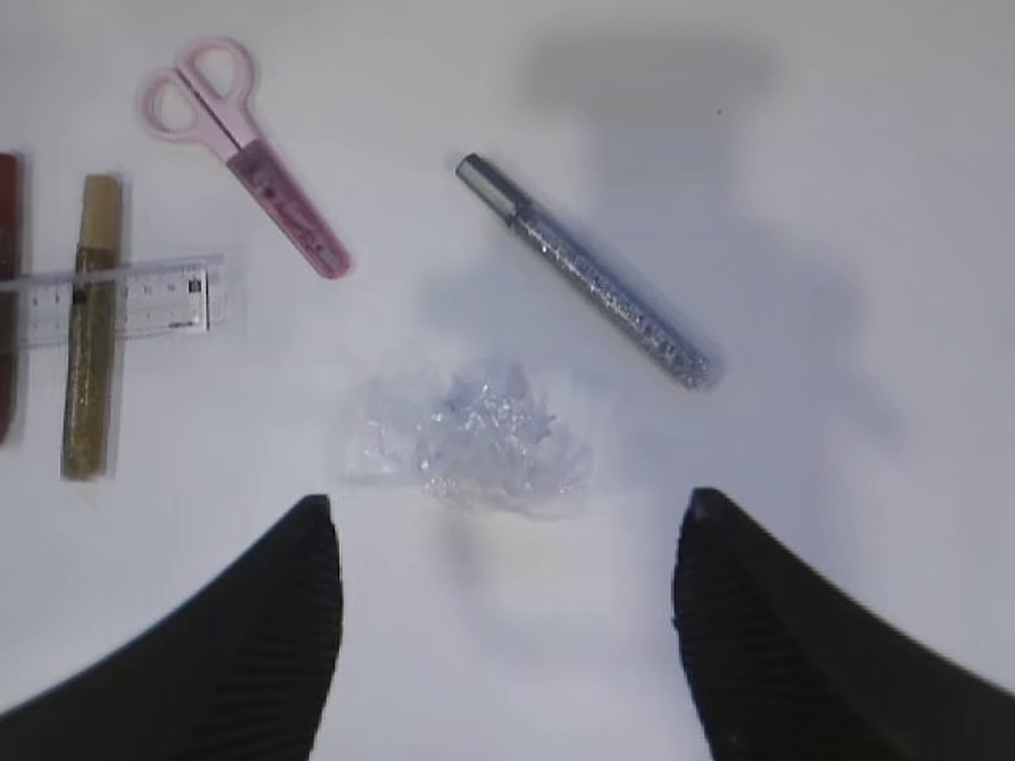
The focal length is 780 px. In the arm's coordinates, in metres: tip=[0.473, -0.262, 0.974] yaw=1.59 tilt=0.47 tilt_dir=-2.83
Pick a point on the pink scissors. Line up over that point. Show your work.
Pink scissors: pixel (246, 151)
Going straight down, the gripper lands at: (562, 425)
Gap right in the image ≈ -0.133 m
Gap up in the image ≈ 0.116 m
Image right, in the arm's axes = (cos(yaw), sin(yaw)) = (cos(1.59), sin(1.59)) = (-0.019, 1.000)
Image up, in the arm's axes = (-sin(yaw), cos(yaw)) = (-1.000, -0.019)
Move = gap right * image right + gap up * image up = -0.133 * (-0.019, 1.000) + 0.116 * (-1.000, -0.019) = (-0.113, -0.135) m
Goal = tip + move = (0.473, -0.262) + (-0.113, -0.135) = (0.360, -0.397) m
Distance to move = sqrt((-0.113)^2 + (-0.135)^2) = 0.176 m
Lined up before the move (within 0.02 m)? 0.176 >= 0.02, so no
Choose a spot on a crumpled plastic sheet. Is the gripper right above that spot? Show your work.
Crumpled plastic sheet: pixel (478, 436)
Going straight down, the gripper lands at: (562, 425)
Gap right in the image ≈ -0.034 m
Gap up in the image ≈ -0.004 m
Image right, in the arm's axes = (cos(yaw), sin(yaw)) = (cos(1.59), sin(1.59)) = (-0.019, 1.000)
Image up, in the arm's axes = (-sin(yaw), cos(yaw)) = (-1.000, -0.019)
Move = gap right * image right + gap up * image up = -0.034 * (-0.019, 1.000) + (-0.004) * (-1.000, -0.019) = (0.005, -0.034) m
Goal = tip + move = (0.473, -0.262) + (0.005, -0.034) = (0.478, -0.296) m
Distance to move = sqrt(0.005^2 + (-0.034)^2) = 0.034 m
Lined up (within 0.02 m)? 0.034 >= 0.02, so no
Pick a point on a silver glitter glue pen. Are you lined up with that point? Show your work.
Silver glitter glue pen: pixel (587, 270)
Going straight down, the gripper lands at: (562, 425)
Gap right in the image ≈ 0.010 m
Gap up in the image ≈ 0.061 m
Image right, in the arm's axes = (cos(yaw), sin(yaw)) = (cos(1.59), sin(1.59)) = (-0.019, 1.000)
Image up, in the arm's axes = (-sin(yaw), cos(yaw)) = (-1.000, -0.019)
Move = gap right * image right + gap up * image up = 0.010 * (-0.019, 1.000) + 0.061 * (-1.000, -0.019) = (-0.061, 0.009) m
Goal = tip + move = (0.473, -0.262) + (-0.061, 0.009) = (0.412, -0.253) m
Distance to move = sqrt((-0.061)^2 + 0.009^2) = 0.062 m
Lined up (within 0.02 m)? 0.062 >= 0.02, so no
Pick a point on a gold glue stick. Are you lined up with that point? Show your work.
Gold glue stick: pixel (89, 325)
Going straight down, the gripper lands at: (562, 425)
Gap right in the image ≈ -0.194 m
Gap up in the image ≈ 0.042 m
Image right, in the arm's axes = (cos(yaw), sin(yaw)) = (cos(1.59), sin(1.59)) = (-0.019, 1.000)
Image up, in the arm's axes = (-sin(yaw), cos(yaw)) = (-1.000, -0.019)
Move = gap right * image right + gap up * image up = -0.194 * (-0.019, 1.000) + 0.042 * (-1.000, -0.019) = (-0.038, -0.195) m
Goal = tip + move = (0.473, -0.262) + (-0.038, -0.195) = (0.435, -0.457) m
Distance to move = sqrt((-0.038)^2 + (-0.195)^2) = 0.199 m
Lined up (within 0.02 m)? 0.199 >= 0.02, so no
